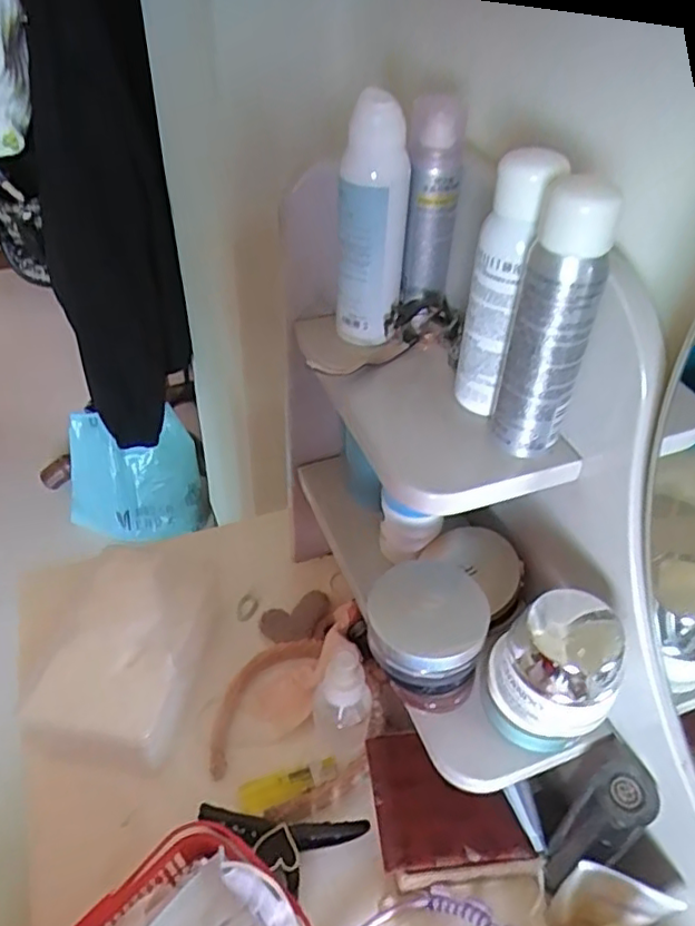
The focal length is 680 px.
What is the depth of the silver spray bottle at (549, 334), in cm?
35.1
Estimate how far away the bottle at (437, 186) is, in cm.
44.6
